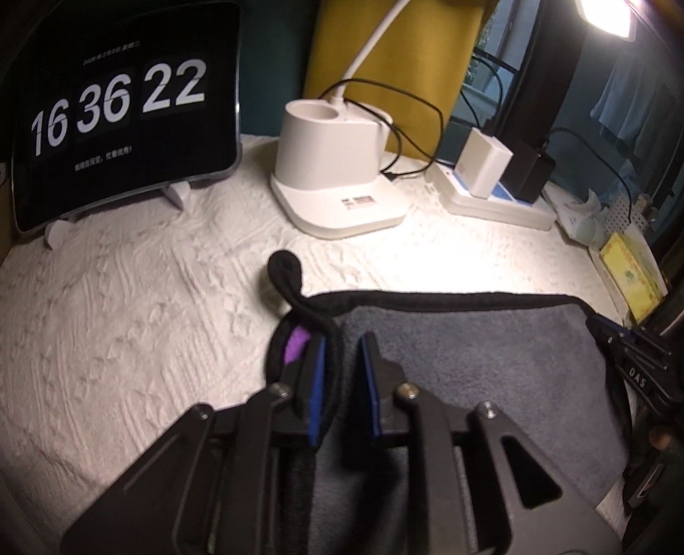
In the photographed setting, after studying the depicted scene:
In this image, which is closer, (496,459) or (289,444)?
(496,459)

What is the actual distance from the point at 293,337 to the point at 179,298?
0.229ft

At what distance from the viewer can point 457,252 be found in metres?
0.20

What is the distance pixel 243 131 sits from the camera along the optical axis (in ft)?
0.82

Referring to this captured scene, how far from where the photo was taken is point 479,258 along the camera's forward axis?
20.0 cm

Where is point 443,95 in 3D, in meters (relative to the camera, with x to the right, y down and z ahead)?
(0.100, -0.174, 0.195)

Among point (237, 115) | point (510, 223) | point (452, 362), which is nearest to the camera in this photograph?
point (452, 362)

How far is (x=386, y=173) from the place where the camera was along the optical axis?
245mm

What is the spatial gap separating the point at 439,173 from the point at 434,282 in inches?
5.55

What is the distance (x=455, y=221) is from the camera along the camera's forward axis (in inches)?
8.91

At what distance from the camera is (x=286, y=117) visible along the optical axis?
0.528ft

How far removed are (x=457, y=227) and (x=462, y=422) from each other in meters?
0.19

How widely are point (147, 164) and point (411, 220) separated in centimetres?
22.7

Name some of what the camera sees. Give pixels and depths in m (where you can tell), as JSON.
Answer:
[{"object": "purple tag", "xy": [297, 342], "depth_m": 0.125}, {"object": "tablet clock", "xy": [120, 111]}, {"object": "grey towel", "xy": [470, 354], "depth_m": 0.130}]

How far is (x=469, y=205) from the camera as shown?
0.23m

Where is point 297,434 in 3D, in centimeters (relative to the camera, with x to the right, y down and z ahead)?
(-1.2, 4.6, 6.5)

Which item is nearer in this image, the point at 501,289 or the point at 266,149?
the point at 501,289

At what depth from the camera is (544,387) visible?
118mm
